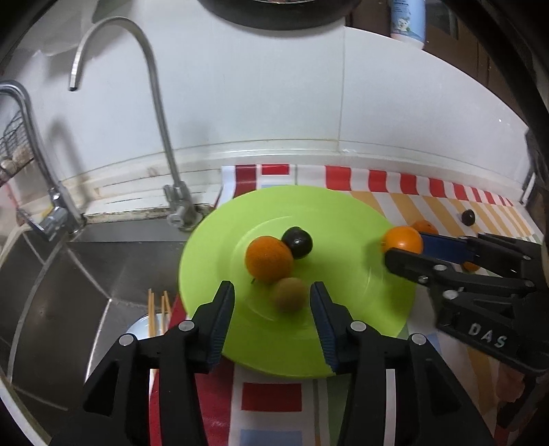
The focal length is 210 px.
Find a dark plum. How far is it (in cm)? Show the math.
Location: (298, 243)
Edge pixels: (288, 228), (307, 254)
Size in the image = sqrt((307 - 288)**2 + (254 - 228)**2) = 32 px
Real size ~ 2.9 cm
Distance = focal length * real size / size in the image = 210 * 2.9 / 32 = 19.0 cm
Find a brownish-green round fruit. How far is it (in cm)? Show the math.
Location: (287, 294)
Edge pixels: (289, 277), (289, 313)
Size in the image = 313 - 277 = 36 px
Real size ~ 2.6 cm
Distance = focal length * real size / size in the image = 210 * 2.6 / 36 = 15.2 cm
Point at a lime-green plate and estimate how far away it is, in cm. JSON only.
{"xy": [347, 236], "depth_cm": 21.6}
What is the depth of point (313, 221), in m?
0.236
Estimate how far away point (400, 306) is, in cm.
14.1
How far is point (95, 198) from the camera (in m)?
0.327
